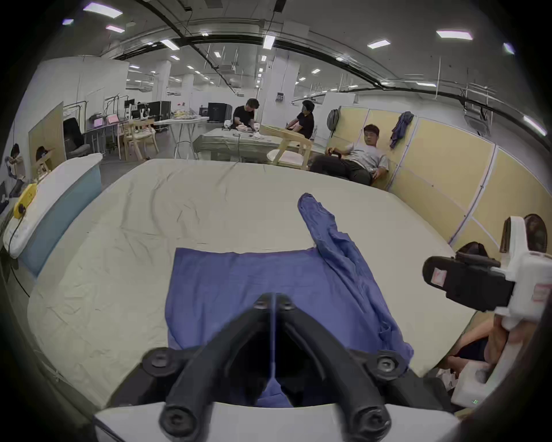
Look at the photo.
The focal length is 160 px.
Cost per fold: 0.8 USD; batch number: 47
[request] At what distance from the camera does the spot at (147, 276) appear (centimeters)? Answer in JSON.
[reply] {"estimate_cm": 27.6}
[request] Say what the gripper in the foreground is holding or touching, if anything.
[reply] Nothing clearly held; it's over the blue cloth
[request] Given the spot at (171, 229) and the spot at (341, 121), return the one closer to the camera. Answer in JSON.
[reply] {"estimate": "spot at (171, 229)"}
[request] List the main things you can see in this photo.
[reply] A blue garment on a pale covered table, a black gripper, a white handheld device, chairs, tables, partitions, ceiling lights and several people.
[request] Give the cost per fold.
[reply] 0.8 USD
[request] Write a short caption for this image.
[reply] A gripper reaches over a blue garment spread on a table in a busy workspace.
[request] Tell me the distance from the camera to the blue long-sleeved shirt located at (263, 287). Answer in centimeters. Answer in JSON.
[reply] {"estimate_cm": 33.2}
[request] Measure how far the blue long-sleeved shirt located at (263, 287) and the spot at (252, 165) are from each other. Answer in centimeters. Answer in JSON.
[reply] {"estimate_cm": 78.9}
